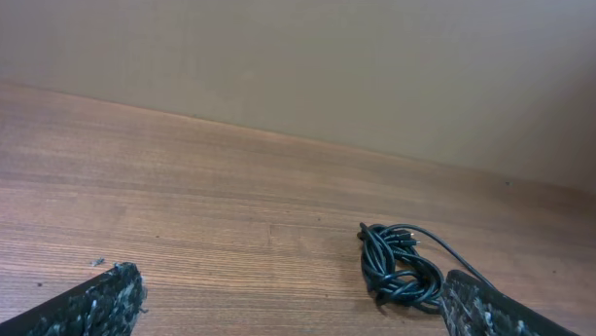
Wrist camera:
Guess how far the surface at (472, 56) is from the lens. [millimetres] 611 mm
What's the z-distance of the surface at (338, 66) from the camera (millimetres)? 588 mm
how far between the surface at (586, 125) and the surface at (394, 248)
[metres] 0.683 m
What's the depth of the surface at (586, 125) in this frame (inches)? 28.8 in
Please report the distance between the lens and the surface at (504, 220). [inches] 22.2 in
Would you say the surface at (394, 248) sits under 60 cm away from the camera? yes
